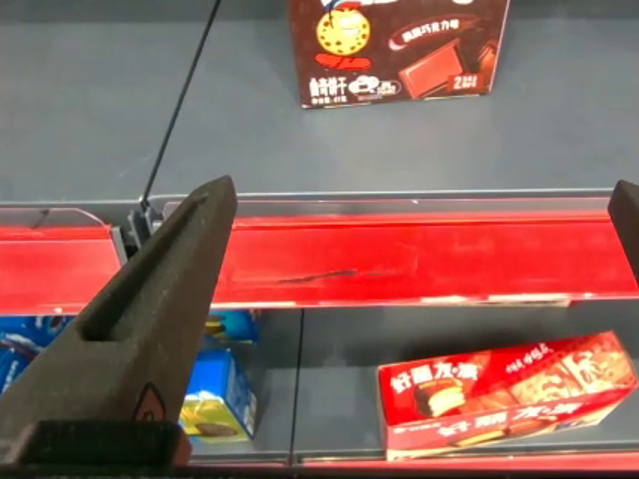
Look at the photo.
Question: I'm curious how long the red box near column 506, row 389 is.
Answer: 9.6 inches

Question: Need depth of the red strip near column 394, row 253 from the camera.
Answer: 8.3 inches

Question: Of the two, the brown cookie box near column 400, row 15 and the red box near column 506, row 389, which one is farther back?
Answer: The red box

